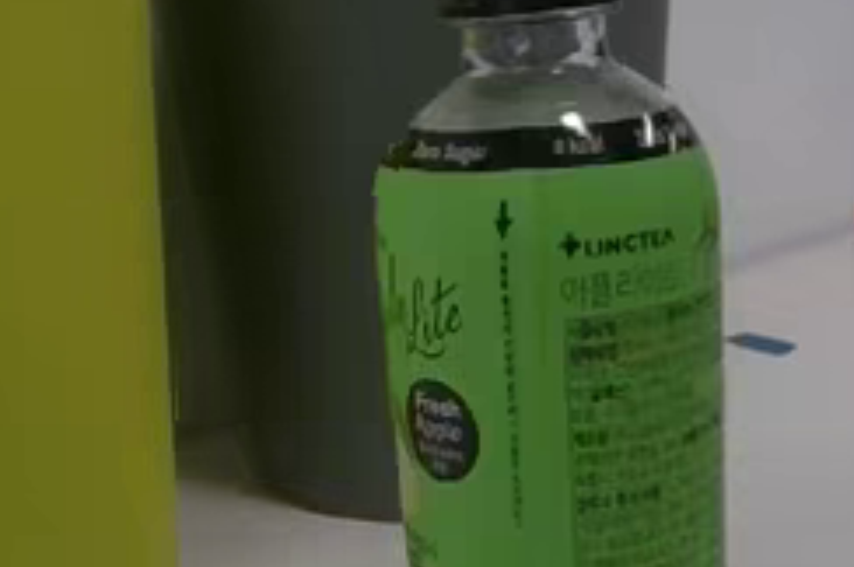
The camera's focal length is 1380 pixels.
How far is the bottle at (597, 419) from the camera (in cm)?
24.9
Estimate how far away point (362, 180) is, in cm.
44.9
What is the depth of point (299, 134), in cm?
45.2
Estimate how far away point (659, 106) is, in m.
0.235
